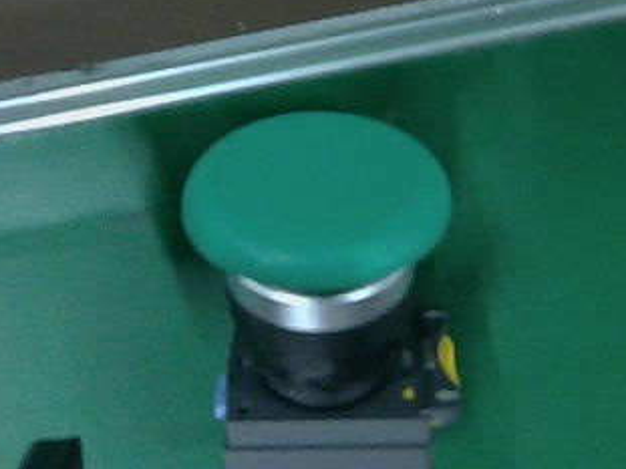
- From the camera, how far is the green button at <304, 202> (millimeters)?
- ~143 mm
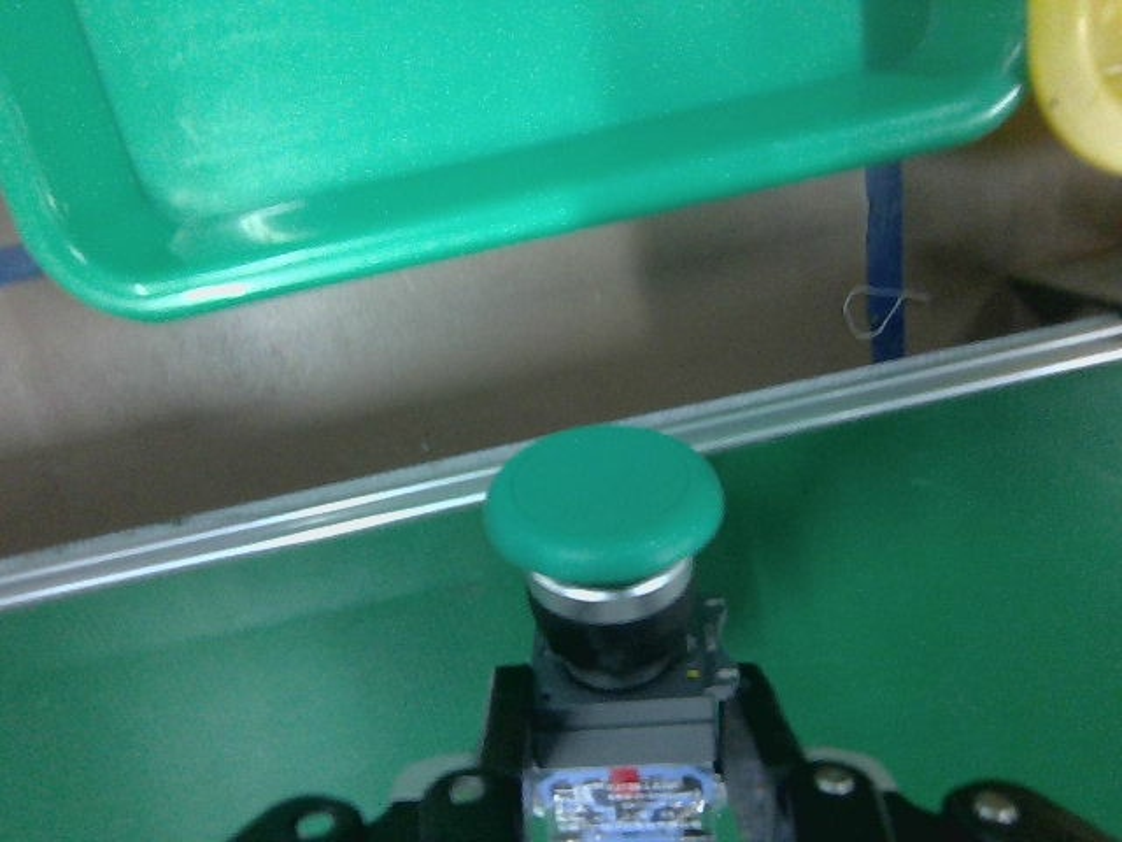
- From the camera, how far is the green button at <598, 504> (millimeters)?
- ~135 mm
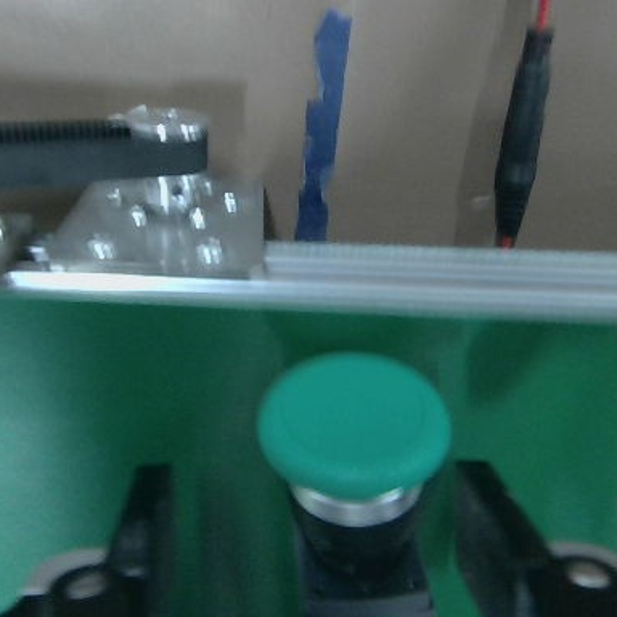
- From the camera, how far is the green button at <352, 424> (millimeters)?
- ~162 mm
